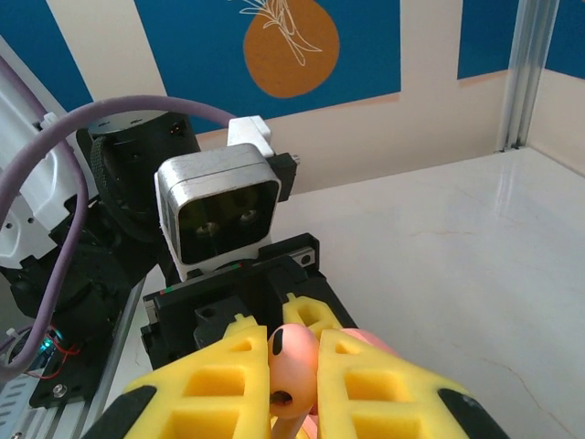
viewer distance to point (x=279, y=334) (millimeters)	86
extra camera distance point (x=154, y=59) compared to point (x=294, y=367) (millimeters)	503
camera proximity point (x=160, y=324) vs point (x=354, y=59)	point (x=160, y=324)
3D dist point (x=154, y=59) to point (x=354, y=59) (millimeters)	337
